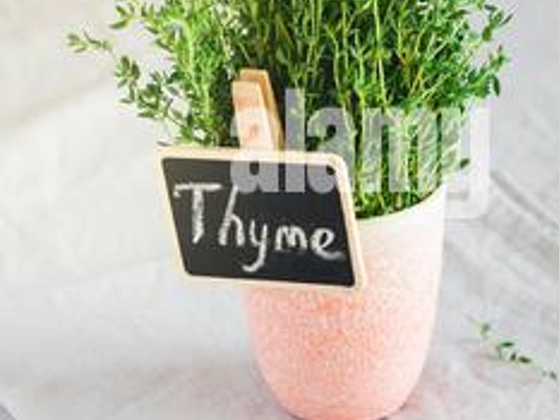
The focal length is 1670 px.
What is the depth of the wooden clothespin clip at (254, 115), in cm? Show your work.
Edge pixels: (248, 69), (262, 151)
Real span ≈ 4.2 cm
Span in pixels = √((262 − 248)² + (151 − 69)²) = 83 px
Distance = focal length × real span ÷ span in pixels = 1670 × 4.2 ÷ 83 = 84.5 cm
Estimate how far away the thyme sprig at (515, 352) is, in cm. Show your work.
Edge pixels: (475, 325), (555, 380)
Real span ≈ 5.9 cm
Span in pixels = √((555 − 475)² + (380 − 325)²) = 97 px
Distance = focal length × real span ÷ span in pixels = 1670 × 5.9 ÷ 97 = 101.6 cm
